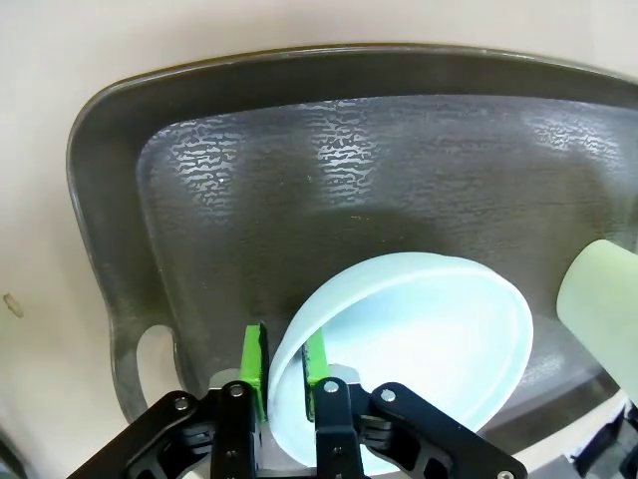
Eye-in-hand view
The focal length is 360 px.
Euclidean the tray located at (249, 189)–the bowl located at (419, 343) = 11.4 cm.
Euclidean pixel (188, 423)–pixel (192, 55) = 12.9 cm.
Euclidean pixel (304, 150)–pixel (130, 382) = 12.7 cm.
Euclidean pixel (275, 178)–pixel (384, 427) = 10.2 cm.
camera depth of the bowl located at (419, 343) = 17.7 cm.
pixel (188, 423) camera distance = 9.1 cm.
